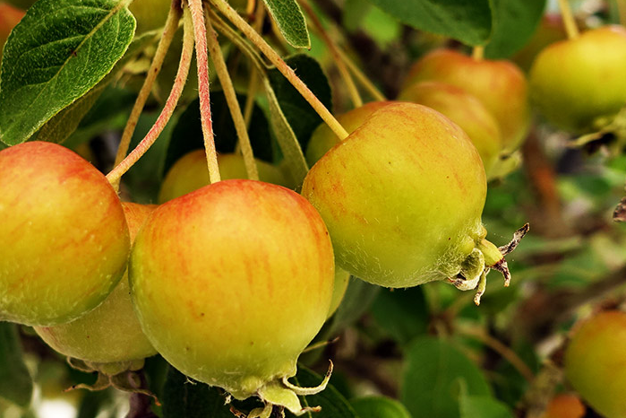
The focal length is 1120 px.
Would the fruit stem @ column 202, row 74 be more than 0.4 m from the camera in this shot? Nope
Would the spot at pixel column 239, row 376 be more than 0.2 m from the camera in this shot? Nope
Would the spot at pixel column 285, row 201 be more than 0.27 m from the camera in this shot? Nope
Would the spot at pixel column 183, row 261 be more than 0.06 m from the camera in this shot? Yep
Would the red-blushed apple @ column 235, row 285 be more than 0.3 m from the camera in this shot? Nope
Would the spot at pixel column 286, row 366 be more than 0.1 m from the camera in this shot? Yep
